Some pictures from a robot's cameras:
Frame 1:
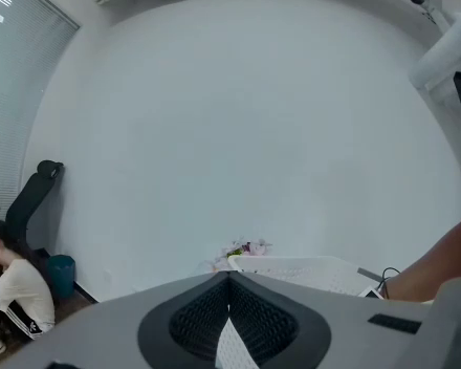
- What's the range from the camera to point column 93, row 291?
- About 78.0 cm
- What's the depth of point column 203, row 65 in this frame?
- About 75.1 cm
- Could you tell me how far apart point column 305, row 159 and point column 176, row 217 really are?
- About 62.2 cm
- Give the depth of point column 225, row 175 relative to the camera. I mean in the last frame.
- About 67.4 cm
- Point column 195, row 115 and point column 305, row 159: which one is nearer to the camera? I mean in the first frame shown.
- Point column 305, row 159
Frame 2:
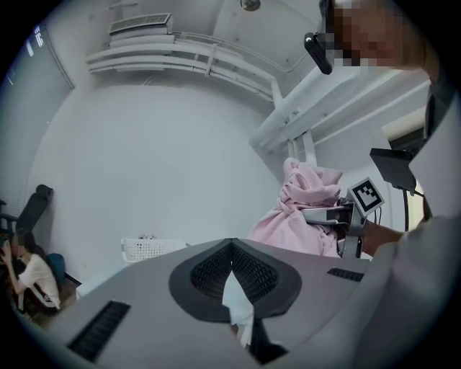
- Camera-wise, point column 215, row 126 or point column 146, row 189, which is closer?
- Point column 146, row 189
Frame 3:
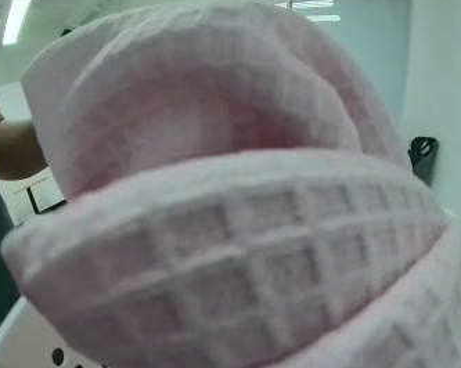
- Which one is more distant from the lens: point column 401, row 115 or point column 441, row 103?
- Point column 401, row 115
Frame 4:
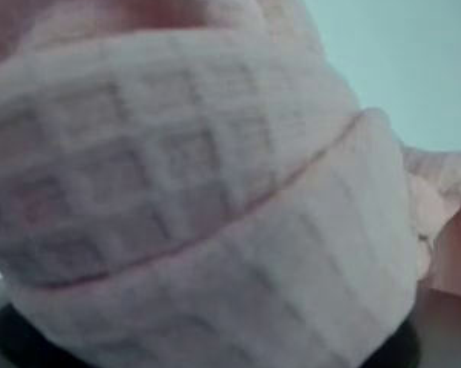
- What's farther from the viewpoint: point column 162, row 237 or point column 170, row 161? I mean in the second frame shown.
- Point column 170, row 161
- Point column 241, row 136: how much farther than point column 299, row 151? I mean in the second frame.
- About 27.3 cm
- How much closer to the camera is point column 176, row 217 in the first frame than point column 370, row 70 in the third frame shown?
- 83.0 cm
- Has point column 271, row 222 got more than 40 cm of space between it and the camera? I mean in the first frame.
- Yep
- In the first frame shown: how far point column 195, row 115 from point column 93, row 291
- About 139.1 cm
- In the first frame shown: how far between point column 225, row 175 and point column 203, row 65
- About 63.1 cm
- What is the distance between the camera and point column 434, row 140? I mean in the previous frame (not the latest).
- About 103.0 cm
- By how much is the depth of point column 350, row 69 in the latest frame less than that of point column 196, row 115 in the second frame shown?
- 33.5 cm
